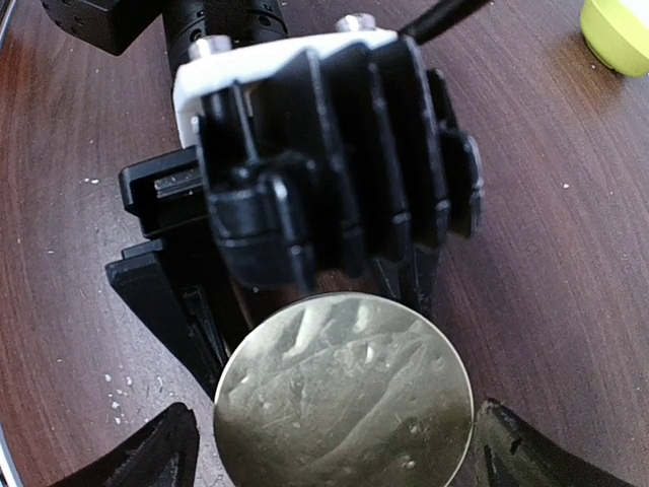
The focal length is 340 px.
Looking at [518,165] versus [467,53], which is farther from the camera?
[467,53]

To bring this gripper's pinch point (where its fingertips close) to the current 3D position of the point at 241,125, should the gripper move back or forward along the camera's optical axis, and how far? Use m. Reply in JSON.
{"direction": "back", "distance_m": 0.044}

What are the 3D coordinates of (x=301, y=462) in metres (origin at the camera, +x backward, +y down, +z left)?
(-0.087, 0.065, 0.008)

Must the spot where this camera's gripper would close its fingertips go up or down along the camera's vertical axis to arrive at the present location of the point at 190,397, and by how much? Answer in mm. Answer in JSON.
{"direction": "down", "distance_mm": 22}

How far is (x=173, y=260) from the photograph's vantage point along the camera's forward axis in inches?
4.60

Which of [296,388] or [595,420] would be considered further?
[595,420]

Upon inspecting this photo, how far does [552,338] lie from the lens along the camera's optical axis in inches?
6.63

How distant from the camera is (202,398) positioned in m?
0.149

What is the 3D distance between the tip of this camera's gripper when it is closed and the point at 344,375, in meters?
0.016

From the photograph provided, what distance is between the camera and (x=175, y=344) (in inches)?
4.02

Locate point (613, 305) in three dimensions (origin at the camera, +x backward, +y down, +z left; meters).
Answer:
(-0.177, 0.044, -0.194)

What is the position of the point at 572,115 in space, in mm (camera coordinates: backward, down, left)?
(-220, -103, -199)

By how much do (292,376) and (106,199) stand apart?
6.21 inches

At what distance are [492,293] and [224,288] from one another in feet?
0.453

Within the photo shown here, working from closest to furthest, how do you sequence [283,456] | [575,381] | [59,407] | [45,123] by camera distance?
[283,456] < [59,407] < [575,381] < [45,123]

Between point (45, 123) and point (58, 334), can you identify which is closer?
point (58, 334)

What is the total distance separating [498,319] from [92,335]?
0.222m

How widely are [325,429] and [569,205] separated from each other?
21.1 centimetres

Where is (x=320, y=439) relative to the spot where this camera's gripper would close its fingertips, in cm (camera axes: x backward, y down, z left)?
(0.3, 0.4, 0.4)

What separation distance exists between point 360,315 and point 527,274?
13.2cm

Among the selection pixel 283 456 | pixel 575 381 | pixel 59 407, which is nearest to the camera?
pixel 283 456

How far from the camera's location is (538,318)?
17.1 cm

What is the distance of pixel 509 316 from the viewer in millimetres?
171

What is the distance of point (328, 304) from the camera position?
0.334 ft

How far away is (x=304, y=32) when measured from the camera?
218 mm

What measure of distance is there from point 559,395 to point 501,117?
0.186 meters

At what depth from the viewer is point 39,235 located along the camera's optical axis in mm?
163
